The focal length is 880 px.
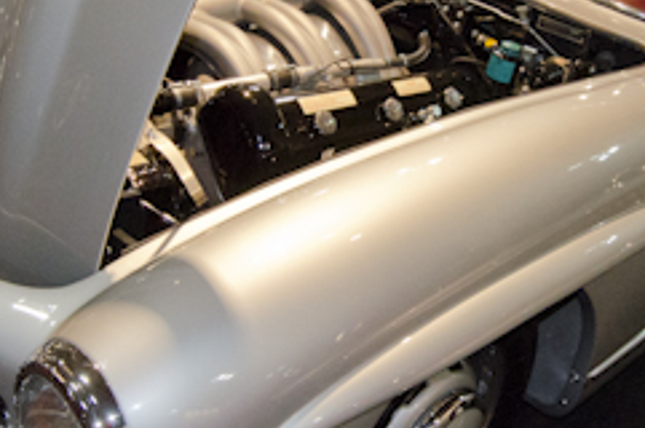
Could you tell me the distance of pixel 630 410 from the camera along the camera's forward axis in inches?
93.2

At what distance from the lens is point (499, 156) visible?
1561 mm

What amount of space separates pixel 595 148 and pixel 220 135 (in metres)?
0.74

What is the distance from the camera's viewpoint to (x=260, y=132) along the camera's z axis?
171cm

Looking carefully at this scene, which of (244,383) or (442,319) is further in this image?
(442,319)

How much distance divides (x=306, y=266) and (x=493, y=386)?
2.26 ft

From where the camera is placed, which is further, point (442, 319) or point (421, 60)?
point (421, 60)

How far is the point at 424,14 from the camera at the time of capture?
7.97ft

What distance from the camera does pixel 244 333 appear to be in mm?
1199

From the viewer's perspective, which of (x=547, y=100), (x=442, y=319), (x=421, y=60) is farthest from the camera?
(x=421, y=60)

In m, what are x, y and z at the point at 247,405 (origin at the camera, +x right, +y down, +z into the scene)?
(-0.10, 0.25, 1.19)

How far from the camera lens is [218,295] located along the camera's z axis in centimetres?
122

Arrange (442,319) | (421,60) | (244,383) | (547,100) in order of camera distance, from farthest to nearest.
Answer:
(421,60) > (547,100) > (442,319) > (244,383)

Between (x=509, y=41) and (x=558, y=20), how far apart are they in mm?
139

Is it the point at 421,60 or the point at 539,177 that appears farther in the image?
the point at 421,60

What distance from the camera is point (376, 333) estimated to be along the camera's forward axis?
1311 mm

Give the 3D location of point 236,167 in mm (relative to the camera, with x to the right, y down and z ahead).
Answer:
(-164, -94, 1739)

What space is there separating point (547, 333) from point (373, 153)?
2.26ft

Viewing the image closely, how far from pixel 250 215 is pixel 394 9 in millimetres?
1250

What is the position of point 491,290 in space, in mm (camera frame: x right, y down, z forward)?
(288, 128, 1479)

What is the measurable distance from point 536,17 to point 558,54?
115 millimetres

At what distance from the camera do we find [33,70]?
1.29 meters

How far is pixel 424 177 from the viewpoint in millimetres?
1459
